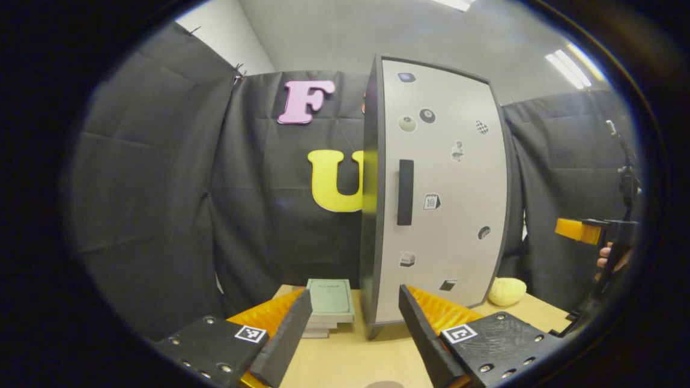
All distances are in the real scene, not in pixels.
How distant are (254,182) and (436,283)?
0.864m

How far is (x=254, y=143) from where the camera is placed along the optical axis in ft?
2.822

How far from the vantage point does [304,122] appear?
90.8 centimetres

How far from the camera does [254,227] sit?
0.835 meters

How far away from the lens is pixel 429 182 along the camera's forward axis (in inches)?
16.11

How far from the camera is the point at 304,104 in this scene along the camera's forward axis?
3.006ft

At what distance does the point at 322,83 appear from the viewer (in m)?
0.934

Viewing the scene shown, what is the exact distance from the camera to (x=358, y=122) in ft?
3.072

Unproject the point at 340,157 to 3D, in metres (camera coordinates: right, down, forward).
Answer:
(-0.024, -0.199, 0.894)

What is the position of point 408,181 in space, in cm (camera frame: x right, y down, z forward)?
(13.2, -2.9, 38.6)

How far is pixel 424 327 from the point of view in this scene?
76 mm

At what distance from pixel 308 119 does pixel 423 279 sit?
3.061 feet

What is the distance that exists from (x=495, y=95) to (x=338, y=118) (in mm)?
749

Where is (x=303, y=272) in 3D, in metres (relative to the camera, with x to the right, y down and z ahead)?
(-0.213, 0.450, 0.876)

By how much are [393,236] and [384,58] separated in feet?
1.816

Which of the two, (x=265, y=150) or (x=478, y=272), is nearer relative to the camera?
(x=478, y=272)

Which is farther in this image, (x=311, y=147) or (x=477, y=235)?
(x=311, y=147)

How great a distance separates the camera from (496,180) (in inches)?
16.35

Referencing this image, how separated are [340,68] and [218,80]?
1.866m

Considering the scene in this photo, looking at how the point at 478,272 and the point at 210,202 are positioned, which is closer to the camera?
the point at 478,272

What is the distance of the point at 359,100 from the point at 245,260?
1139 mm
